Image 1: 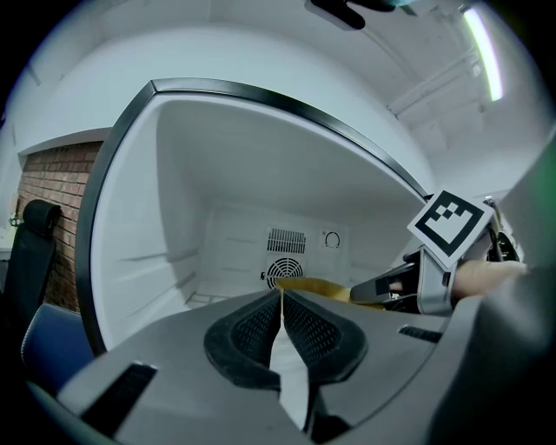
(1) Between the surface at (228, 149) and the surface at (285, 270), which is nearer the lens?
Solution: Pretty sure it's the surface at (228, 149).
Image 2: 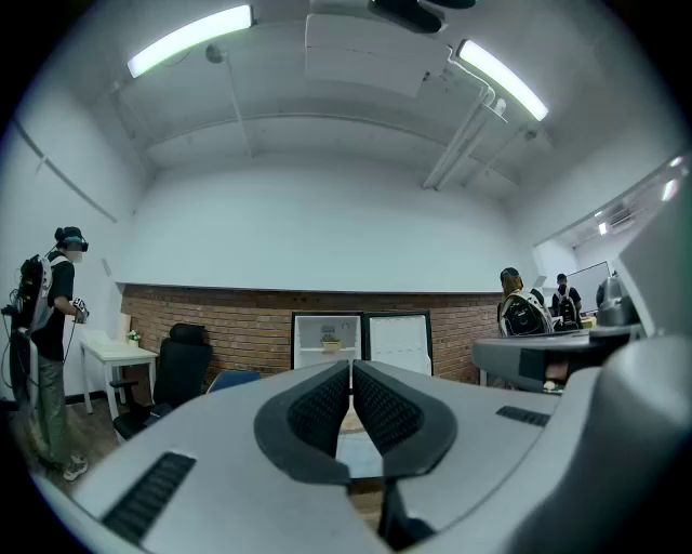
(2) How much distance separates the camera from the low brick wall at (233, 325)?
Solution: That's 48.1 in.
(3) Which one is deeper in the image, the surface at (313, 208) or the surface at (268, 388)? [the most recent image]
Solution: The surface at (313, 208).
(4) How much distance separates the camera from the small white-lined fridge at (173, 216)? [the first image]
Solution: Maybe 4.4 in.
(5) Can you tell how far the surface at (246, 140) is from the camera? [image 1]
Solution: The depth is 3.5 in.
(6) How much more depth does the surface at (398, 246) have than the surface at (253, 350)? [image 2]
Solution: Close to 13.2 in.
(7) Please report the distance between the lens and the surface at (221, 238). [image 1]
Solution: About 9.9 in.
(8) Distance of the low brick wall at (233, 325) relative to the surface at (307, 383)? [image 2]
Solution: Around 61.3 in, point to point.
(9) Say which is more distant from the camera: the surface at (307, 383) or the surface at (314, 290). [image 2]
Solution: It's the surface at (314, 290).
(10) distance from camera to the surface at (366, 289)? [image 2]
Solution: 53.8 in.
